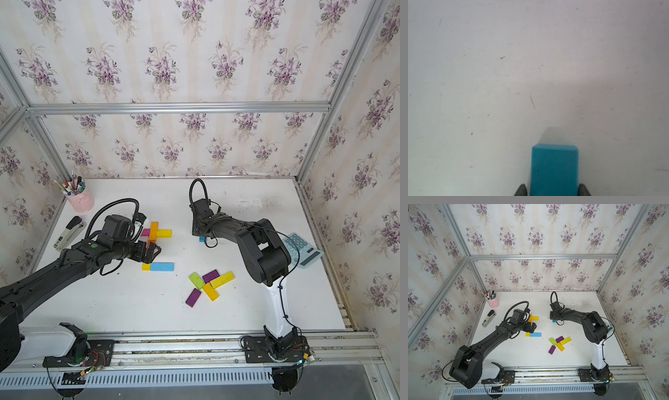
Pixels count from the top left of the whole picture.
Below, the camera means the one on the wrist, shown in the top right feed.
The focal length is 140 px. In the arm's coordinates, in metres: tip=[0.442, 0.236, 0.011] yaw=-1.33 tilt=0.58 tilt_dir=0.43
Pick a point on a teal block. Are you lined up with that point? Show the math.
Teal block: pixel (554, 172)
Going straight down, the gripper lands at: (549, 192)
Offset right in the picture ≈ 0.004 m
Offset up in the picture ≈ 0.016 m
Picture right, in the arm's axes = (cos(yaw), sin(yaw)) = (cos(-1.33), sin(-1.33)) = (0.238, -0.971)
Picture up, in the arm's axes = (-sin(yaw), cos(yaw)) = (0.971, 0.238)
Move = offset right × picture right + offset up × picture up = 0.004 × (0.238, -0.971) + 0.016 × (0.971, 0.238) = (0.016, 0.000) m
Goal = tip + move = (0.442, 0.236) + (0.016, 0.000) = (0.458, 0.236) m
Distance to move = √(0.016² + 0.000²) = 0.016 m
Lined up (within 0.02 m)? 0.016 < 0.02, so yes
